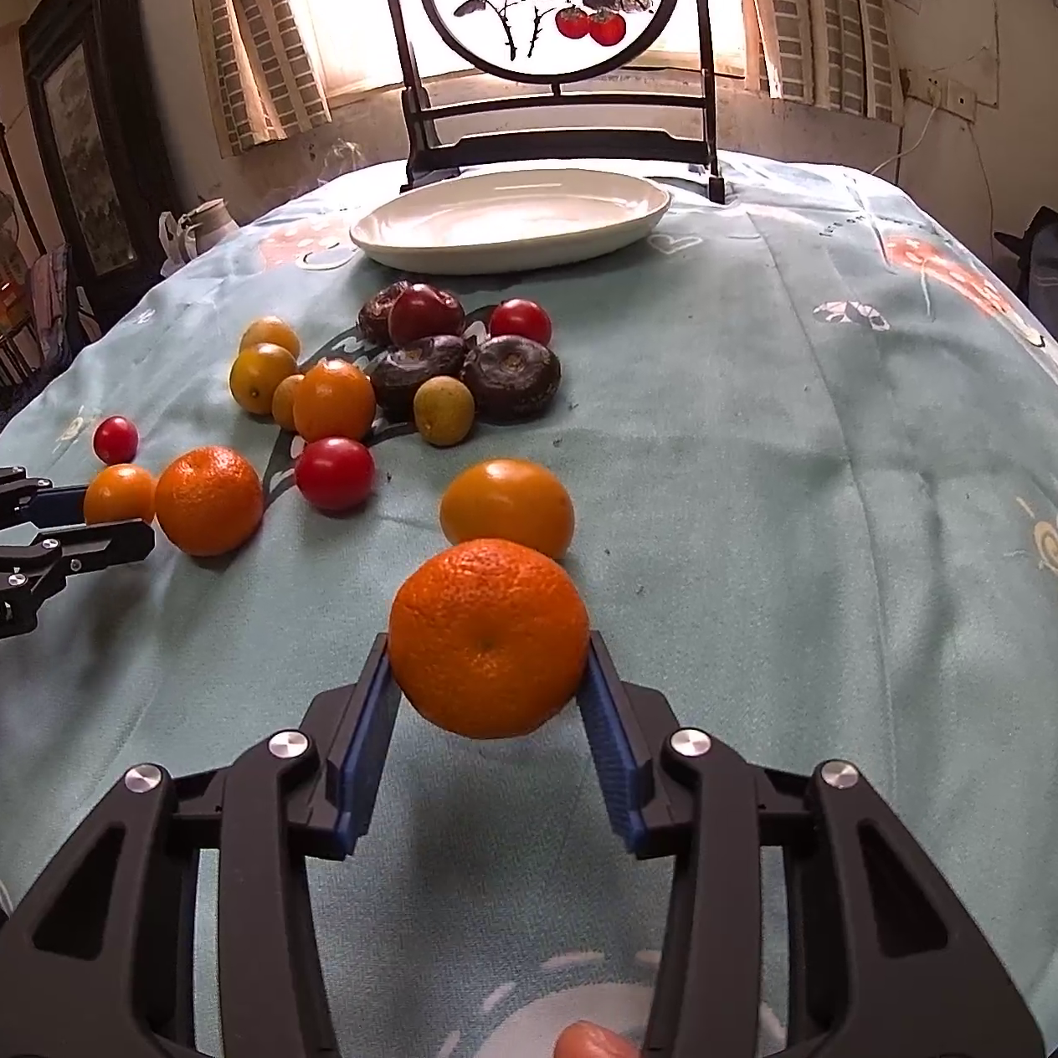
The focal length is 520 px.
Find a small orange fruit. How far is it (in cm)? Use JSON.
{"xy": [487, 629], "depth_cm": 9.7}
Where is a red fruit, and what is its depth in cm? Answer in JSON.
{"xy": [333, 470], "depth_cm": 18.6}
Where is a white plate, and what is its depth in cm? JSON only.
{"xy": [510, 221], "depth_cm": 38.8}
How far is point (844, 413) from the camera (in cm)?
18.0
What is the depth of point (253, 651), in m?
0.157
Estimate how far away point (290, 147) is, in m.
1.089
